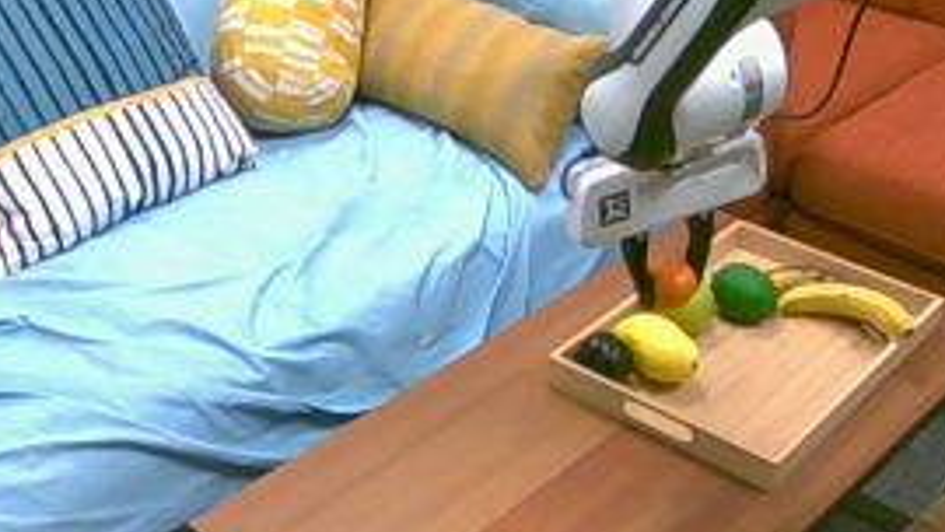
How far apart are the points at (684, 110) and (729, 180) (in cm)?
24.2
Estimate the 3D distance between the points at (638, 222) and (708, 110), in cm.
20.7
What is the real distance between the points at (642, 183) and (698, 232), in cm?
10.0
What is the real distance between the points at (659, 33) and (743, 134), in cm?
26.5
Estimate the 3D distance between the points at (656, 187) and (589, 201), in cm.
7.0
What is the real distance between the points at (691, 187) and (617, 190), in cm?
7.7
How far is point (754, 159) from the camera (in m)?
1.33
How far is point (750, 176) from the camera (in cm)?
133.6
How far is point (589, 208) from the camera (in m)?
1.29
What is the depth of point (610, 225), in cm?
130.8
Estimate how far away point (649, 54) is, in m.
1.07
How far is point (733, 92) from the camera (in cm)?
113.2
